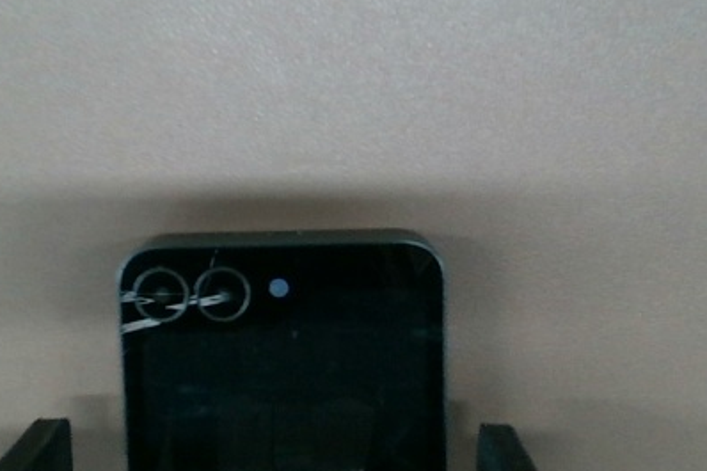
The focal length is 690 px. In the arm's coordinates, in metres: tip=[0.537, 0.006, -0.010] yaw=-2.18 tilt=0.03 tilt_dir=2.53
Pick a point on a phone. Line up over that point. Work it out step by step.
Phone: at (285, 352)
Going straight down, the gripper lands at: (276, 438)
Error right in the image ~ 0.004 m
Error up in the image ~ 0.027 m
Image right, in the arm's axes = (cos(yaw), sin(yaw)) = (cos(-2.18), sin(-2.18)) = (-0.572, -0.820)
Image up, in the arm's axes = (-sin(yaw), cos(yaw)) = (0.820, -0.572)
Move = error right * image right + error up * image up = 0.004 * (-0.572, -0.820) + 0.027 * (0.820, -0.572) = (0.020, -0.019) m
New position = tip + move = (0.537, 0.006) + (0.020, -0.019) = (0.557, -0.013) m
Distance to move = sqrt(0.020**2 + (-0.019)**2) = 0.028 m
Lined up before the move (within 0.02 m)? 0.028 >= 0.02, so no
